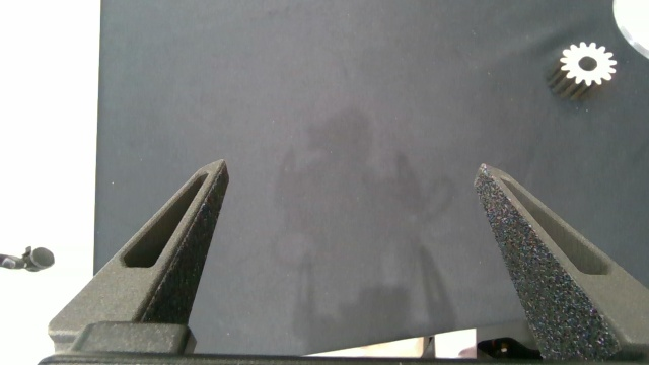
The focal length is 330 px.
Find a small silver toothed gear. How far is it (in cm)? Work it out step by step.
Pixel: (584, 69)
Opposite edges: (560, 59), (602, 82)
Apparent size = sqrt((602 - 560)^2 + (82 - 59)^2) = 48 px
Actual size ≈ 3.8 cm
Distance = focal length * actual size / apparent size = 330 * 3.8 / 48 = 26.1 cm
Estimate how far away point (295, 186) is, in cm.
31.2
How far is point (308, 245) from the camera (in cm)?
29.7
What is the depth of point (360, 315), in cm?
27.6
